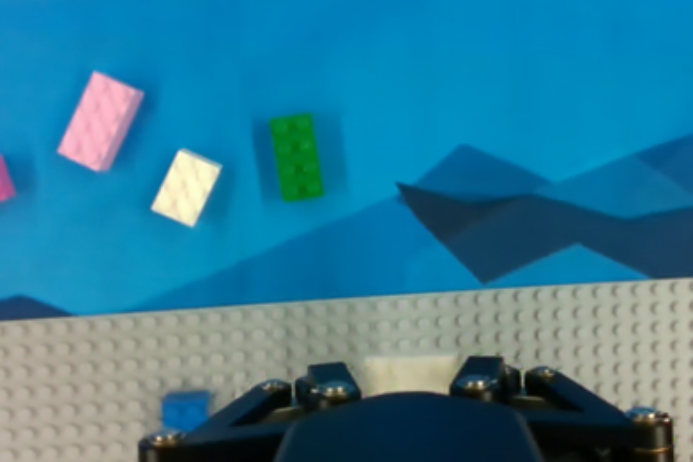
[request] If the arm on the image's right takes whichever of the two is further right, which does it take, the blue block at x=184, y=404 or the green brick at x=294, y=135?
[reply] the green brick
[request] When passing the green brick at x=294, y=135 over to the blue block at x=184, y=404, does the object travel rightward in the photo?
[reply] no
[request] In top-left-origin pixel coordinates, would checking whether the y of the blue block at x=184, y=404 is below the y of the green brick at x=294, y=135 numerically return true?
[reply] no
